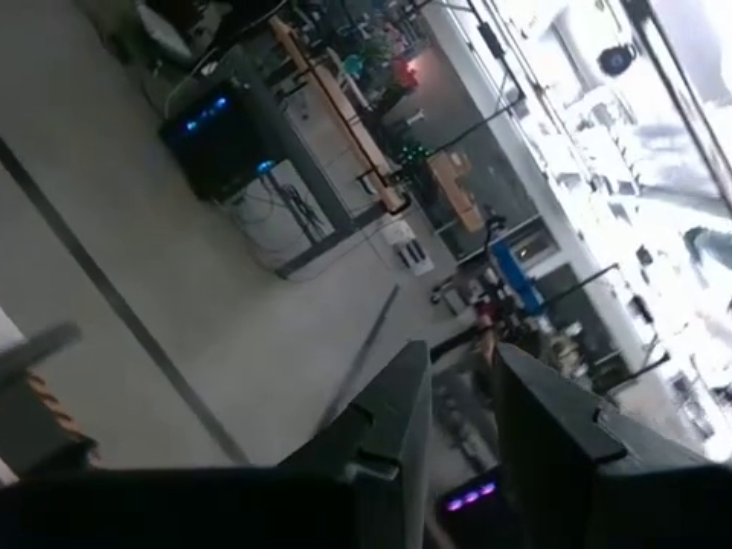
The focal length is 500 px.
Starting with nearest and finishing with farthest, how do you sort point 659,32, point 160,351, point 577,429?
point 577,429, point 160,351, point 659,32

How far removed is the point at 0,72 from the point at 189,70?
4.623 feet

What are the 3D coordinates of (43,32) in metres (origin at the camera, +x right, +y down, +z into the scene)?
(-1.488, -1.123, 2.452)

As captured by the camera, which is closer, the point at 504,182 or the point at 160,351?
the point at 160,351

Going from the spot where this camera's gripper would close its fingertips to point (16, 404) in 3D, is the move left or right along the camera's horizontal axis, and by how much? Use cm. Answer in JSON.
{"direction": "left", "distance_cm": 31.9}

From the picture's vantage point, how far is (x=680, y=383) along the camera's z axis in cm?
377.8

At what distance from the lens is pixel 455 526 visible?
3119mm

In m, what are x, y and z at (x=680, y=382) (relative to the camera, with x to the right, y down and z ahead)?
(2.583, 0.885, 3.773)

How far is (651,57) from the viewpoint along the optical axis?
2276 mm

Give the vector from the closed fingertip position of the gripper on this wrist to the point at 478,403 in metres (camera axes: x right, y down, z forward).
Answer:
(0.754, 0.870, 3.233)

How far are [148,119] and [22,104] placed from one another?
2.669ft

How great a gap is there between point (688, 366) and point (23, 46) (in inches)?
184.22

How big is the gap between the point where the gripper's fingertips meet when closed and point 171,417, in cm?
189.6

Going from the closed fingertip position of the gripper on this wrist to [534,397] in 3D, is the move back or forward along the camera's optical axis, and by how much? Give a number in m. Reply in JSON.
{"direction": "back", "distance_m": 0.032}

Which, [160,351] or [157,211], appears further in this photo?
[157,211]

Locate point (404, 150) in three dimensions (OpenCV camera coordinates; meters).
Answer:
(0.275, -0.855, 3.393)

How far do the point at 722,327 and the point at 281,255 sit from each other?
3.330m

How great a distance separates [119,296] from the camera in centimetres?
192.9

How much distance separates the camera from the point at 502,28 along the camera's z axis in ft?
12.765

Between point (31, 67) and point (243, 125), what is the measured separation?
945mm

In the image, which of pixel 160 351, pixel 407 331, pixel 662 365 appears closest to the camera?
pixel 160 351

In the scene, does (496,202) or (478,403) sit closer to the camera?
(478,403)

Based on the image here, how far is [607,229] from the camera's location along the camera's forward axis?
12.918 feet

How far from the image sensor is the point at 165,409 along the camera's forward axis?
179.6 centimetres

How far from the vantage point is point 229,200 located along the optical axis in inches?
118.78

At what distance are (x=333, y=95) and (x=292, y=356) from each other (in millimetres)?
1486

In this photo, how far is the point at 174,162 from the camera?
9.279 feet
